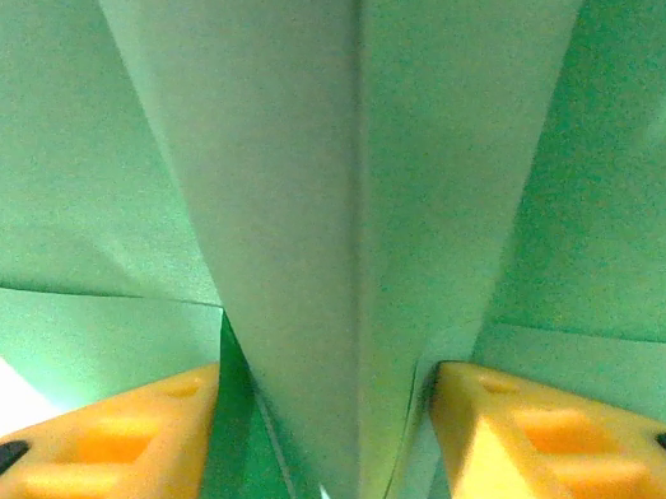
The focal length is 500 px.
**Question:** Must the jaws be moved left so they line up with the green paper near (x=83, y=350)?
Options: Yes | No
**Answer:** Yes

